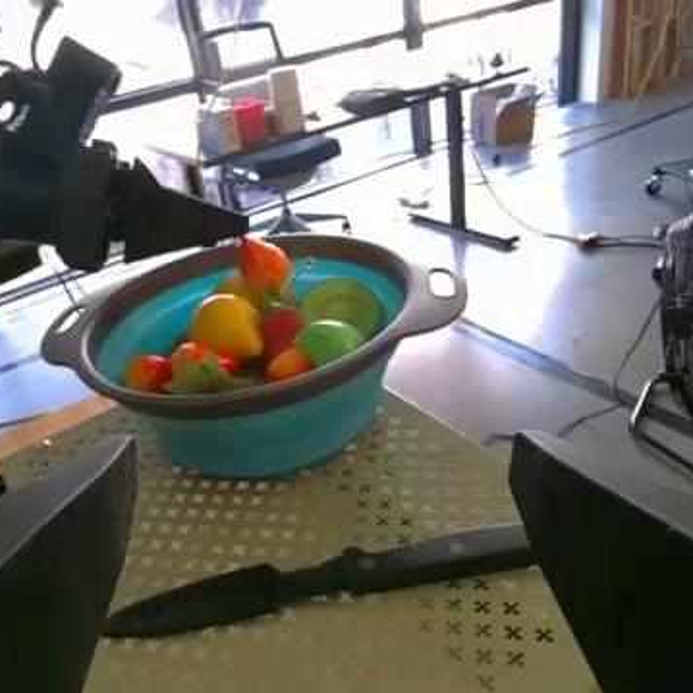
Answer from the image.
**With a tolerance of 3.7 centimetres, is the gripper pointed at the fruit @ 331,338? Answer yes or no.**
No.

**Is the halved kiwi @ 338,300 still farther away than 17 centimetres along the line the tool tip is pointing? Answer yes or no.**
Yes.

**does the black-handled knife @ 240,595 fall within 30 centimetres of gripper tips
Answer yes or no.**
Yes.

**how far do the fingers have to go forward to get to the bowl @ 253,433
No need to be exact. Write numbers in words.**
Seventeen centimetres.

